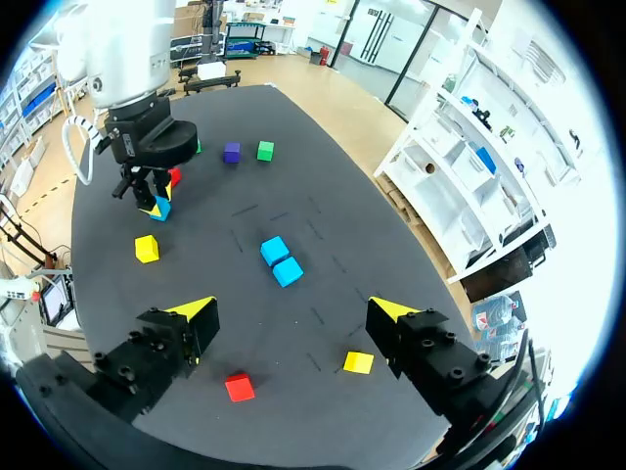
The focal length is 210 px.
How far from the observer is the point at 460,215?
1.23 meters

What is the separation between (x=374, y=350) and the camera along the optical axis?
0.28 metres

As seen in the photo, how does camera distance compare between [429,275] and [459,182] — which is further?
[459,182]

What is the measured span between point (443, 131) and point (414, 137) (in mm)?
249

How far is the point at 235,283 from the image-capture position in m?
0.29

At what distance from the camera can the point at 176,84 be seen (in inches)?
73.04

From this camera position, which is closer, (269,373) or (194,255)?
(269,373)

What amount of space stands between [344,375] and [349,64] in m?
4.37

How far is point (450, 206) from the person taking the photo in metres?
1.56

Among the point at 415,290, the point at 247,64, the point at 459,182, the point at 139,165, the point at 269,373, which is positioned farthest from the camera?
the point at 247,64

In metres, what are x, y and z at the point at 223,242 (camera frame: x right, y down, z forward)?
(-0.120, 0.023, 0.314)

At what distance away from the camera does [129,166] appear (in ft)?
0.58

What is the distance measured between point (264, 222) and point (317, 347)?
220mm

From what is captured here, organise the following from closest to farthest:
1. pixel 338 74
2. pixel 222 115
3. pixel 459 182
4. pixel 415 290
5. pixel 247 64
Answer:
1. pixel 415 290
2. pixel 222 115
3. pixel 459 182
4. pixel 247 64
5. pixel 338 74

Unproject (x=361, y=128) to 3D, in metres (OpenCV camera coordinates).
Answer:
(0.717, -1.138, 2.110)

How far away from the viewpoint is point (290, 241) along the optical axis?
0.34 metres

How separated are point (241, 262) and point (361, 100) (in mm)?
3260

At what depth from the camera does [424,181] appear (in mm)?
1607

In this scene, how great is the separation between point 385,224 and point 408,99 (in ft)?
11.09

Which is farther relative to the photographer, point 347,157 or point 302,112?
point 302,112

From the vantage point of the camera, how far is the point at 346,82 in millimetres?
2952

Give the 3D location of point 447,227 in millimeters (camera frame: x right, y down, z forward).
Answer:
(1239, 0, 1403)

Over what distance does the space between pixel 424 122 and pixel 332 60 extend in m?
3.28
